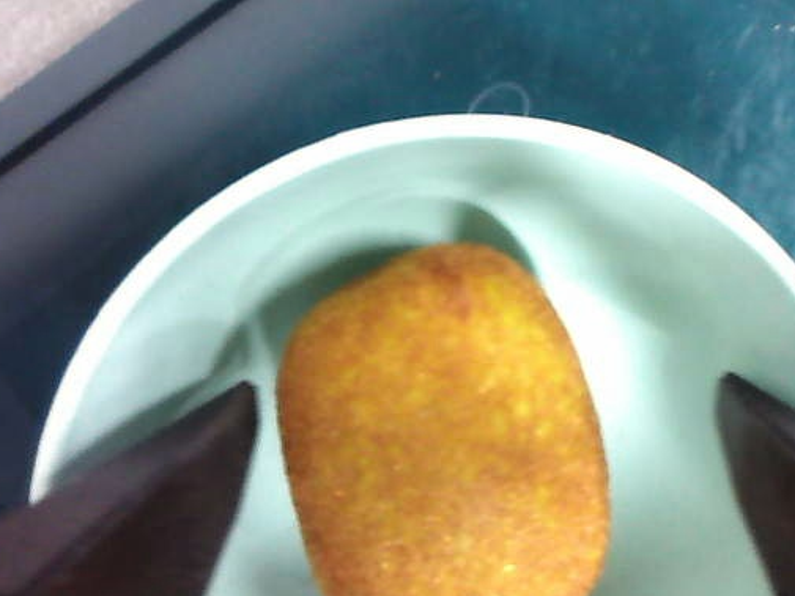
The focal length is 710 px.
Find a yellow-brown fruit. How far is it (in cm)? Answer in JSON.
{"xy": [444, 425], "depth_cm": 11.1}
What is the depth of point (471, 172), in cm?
12.3
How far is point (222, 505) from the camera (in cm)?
10.9
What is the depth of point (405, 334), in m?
0.115
